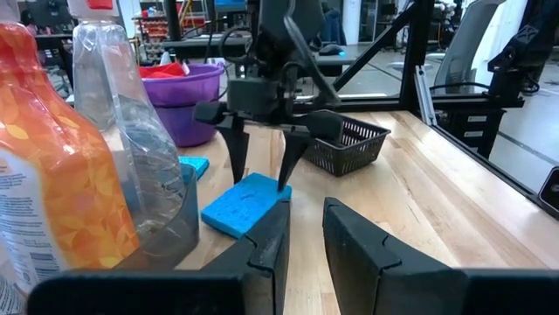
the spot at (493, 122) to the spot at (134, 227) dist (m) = 0.825
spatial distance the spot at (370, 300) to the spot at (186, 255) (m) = 0.258
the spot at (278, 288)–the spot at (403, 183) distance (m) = 0.374
